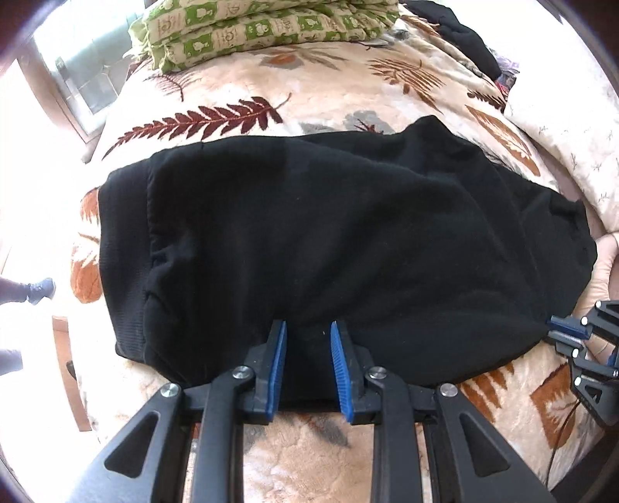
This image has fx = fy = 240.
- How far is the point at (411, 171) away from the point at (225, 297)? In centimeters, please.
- 14.4 centimeters
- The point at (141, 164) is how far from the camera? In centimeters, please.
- 10.5 centimeters
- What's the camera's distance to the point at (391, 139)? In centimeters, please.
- 16.7 centimeters
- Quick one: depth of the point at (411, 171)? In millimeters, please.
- 145 millimeters
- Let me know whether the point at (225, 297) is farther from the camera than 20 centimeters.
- no
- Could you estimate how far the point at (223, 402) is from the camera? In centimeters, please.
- 5.9 centimeters
